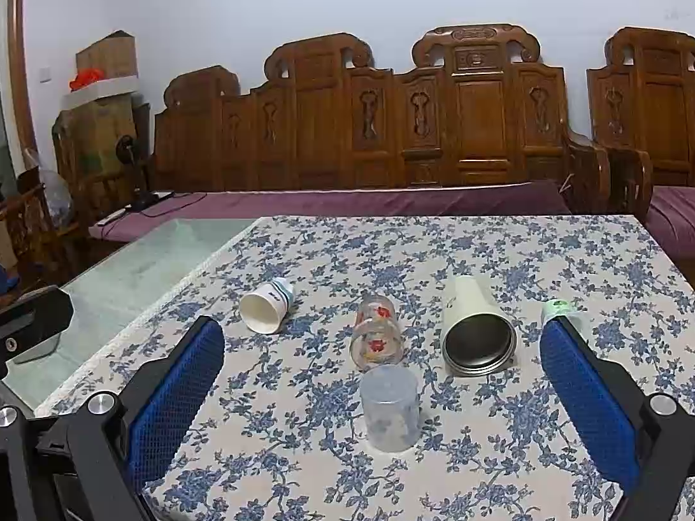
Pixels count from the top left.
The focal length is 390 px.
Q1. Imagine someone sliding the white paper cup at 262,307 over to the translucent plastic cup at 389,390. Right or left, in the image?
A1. Right

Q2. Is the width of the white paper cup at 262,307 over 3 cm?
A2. Yes

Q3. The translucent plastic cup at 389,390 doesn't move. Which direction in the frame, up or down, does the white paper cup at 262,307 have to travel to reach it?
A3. Down

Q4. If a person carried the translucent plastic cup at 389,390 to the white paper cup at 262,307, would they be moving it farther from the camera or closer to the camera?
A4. Farther

